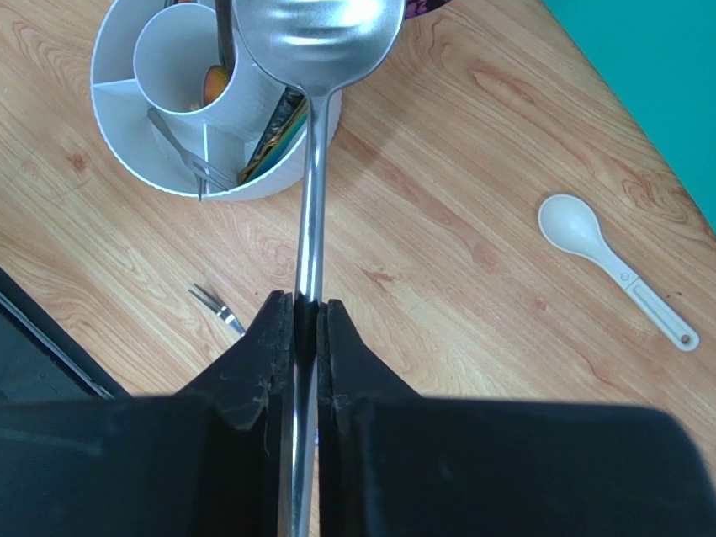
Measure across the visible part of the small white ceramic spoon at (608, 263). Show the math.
Actual size: about 13.5 cm
Edge pixels: (545, 200), (693, 348)
Apparent size = sqrt((693 - 545)^2 + (348 - 200)^2) = 209 px
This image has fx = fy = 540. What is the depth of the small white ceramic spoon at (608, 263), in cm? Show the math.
Distance = focal length * actual size / apparent size = 540 * 13.5 / 209 = 34.9 cm
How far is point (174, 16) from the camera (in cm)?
30.2
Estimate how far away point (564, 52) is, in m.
0.367
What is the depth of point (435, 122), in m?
0.387
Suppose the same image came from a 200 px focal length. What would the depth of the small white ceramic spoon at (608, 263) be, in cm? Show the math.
Distance = focal length * actual size / apparent size = 200 * 13.5 / 209 = 12.9 cm
